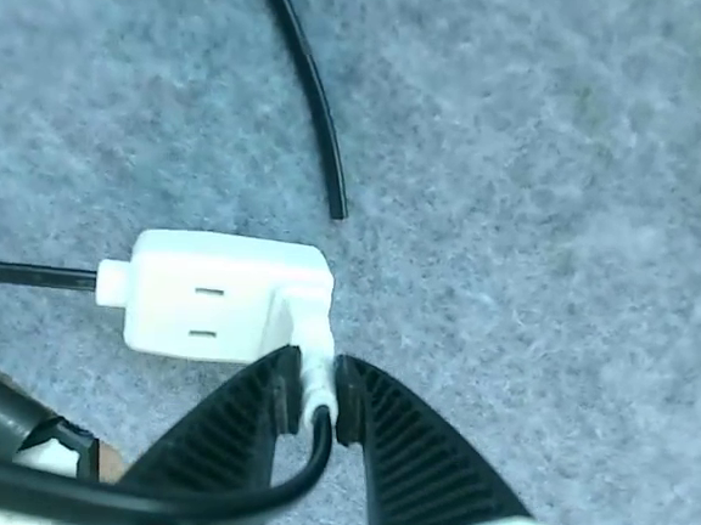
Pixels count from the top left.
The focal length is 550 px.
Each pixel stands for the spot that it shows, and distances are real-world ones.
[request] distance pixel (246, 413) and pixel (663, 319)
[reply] Around 10.8 cm.
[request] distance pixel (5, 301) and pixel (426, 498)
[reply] Around 11.8 cm.
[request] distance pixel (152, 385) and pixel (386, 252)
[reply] Around 7.5 cm.
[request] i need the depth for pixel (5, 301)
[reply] Close to 14.2 cm.
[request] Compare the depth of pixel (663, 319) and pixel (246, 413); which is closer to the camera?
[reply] Pretty sure it's pixel (246, 413).
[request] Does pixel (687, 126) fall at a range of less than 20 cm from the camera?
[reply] Yes
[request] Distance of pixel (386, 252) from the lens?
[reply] Around 13.4 cm.
